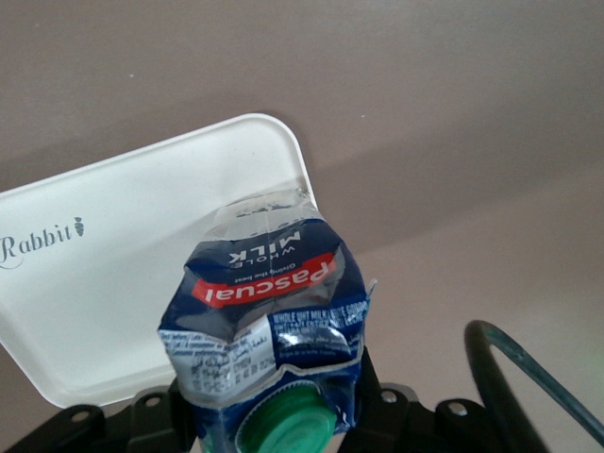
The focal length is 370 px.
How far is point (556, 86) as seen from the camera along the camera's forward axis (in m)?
0.281

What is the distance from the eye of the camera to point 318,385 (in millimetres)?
110

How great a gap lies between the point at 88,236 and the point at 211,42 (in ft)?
0.598

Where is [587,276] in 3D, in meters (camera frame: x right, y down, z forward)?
(0.273, 0.046, 0.348)

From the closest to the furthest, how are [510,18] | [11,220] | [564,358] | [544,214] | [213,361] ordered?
[213,361] → [510,18] → [11,220] → [544,214] → [564,358]

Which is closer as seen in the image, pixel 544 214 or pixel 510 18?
pixel 510 18

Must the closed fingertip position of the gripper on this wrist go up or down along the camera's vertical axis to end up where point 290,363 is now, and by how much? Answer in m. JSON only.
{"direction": "up", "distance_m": 0.019}

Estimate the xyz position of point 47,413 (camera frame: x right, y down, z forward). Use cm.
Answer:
(-26.3, 19.1, 37.1)

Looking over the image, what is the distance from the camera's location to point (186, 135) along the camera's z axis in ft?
0.901

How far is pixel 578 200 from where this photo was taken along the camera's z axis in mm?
318

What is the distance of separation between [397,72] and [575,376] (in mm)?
380

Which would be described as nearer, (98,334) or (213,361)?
(213,361)

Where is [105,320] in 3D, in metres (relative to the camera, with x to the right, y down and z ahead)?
(-0.181, 0.084, 0.329)

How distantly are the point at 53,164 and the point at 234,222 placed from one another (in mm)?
182

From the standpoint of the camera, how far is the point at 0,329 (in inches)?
12.80

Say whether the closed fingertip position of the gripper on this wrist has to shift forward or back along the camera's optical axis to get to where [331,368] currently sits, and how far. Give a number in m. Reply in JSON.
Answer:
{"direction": "back", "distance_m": 0.053}

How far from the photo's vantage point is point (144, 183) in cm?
28.4

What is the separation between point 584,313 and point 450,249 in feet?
0.556

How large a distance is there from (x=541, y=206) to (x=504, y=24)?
0.505 feet

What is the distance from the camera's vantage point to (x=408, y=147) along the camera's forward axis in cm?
29.2

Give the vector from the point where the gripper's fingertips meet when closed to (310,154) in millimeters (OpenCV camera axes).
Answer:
(15, -118, 125)

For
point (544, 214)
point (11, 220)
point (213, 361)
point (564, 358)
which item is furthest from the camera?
point (564, 358)

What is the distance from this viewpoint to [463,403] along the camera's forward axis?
0.105 meters

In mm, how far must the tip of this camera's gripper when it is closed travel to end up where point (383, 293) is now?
197

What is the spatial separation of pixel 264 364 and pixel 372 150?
0.221 metres

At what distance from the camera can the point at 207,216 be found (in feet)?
0.972

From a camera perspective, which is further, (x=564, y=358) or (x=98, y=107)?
(x=564, y=358)
